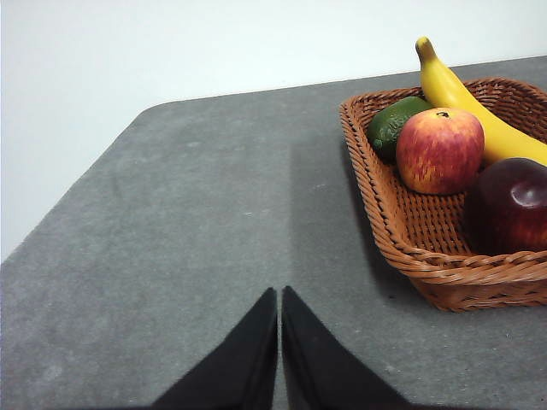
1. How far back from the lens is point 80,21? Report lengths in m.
around 0.660 m
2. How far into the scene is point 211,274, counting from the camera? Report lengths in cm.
around 30.9 cm
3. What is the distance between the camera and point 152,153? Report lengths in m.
around 0.534 m
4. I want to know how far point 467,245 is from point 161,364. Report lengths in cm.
around 22.6 cm
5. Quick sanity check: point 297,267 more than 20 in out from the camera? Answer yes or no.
no
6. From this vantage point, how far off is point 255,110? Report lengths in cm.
around 63.6 cm
